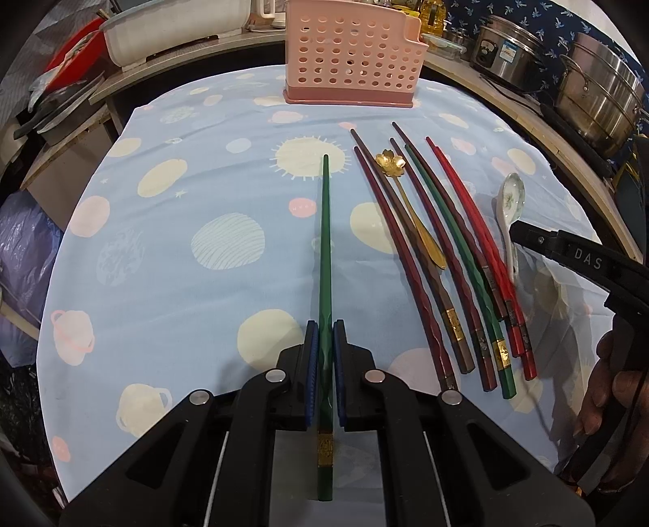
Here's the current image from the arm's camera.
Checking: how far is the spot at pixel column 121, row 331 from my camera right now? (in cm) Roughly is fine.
11

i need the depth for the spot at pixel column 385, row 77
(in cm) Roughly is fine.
25

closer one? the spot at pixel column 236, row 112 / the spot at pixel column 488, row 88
spot at pixel column 236, row 112

